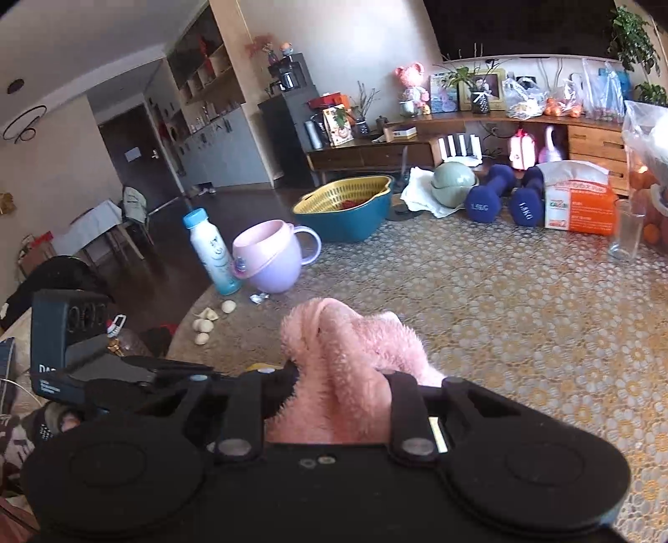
Before the grasp: does the white bottle seen at (207, 242) fit within a 1 inch grip aperture?
nope

I need to know which of the white bottle seen at (207, 242) and the pink fluffy cloth is farther from the camera.
white bottle

